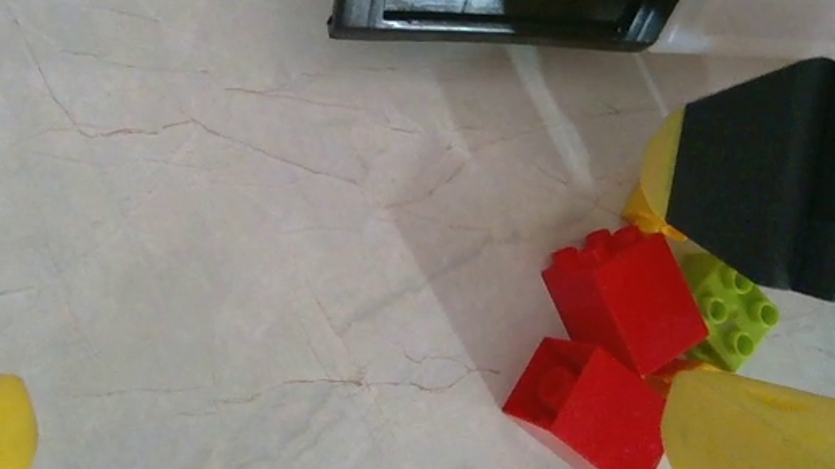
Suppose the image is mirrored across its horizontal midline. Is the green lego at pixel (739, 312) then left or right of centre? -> right
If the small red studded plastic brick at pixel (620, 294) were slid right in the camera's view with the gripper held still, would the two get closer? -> no
